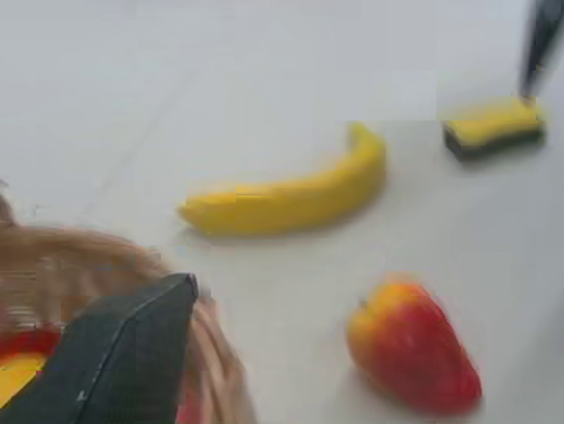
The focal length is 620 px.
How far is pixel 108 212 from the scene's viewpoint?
43.8cm

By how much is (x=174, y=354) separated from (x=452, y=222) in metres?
0.318

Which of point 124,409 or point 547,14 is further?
point 547,14

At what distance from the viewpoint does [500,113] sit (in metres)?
0.410

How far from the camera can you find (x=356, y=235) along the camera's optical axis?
38.6cm

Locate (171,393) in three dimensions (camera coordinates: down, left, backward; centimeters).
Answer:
(2.6, 1.6, -8.9)

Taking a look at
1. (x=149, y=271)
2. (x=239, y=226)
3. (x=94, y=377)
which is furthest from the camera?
(x=239, y=226)

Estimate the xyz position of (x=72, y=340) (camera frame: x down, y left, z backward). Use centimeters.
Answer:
(1.5, 2.5, -7.5)

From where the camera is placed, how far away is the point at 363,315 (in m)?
0.287

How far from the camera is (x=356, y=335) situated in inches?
11.17

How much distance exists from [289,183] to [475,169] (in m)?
0.136

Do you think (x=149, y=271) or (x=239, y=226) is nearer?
(x=149, y=271)

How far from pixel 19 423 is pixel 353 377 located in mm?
255

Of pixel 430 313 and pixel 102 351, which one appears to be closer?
pixel 102 351

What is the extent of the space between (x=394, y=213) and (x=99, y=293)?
194 millimetres

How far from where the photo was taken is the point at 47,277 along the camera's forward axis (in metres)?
0.287

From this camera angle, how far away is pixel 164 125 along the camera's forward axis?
51.9cm

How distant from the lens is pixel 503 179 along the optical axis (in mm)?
409

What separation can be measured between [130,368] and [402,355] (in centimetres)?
21.0

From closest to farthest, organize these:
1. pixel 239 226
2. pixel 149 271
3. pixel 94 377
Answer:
pixel 94 377
pixel 149 271
pixel 239 226

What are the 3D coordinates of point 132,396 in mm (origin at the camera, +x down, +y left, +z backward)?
(22, 18, -75)

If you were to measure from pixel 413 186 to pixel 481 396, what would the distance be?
0.175 metres

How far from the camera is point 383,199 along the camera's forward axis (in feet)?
1.339
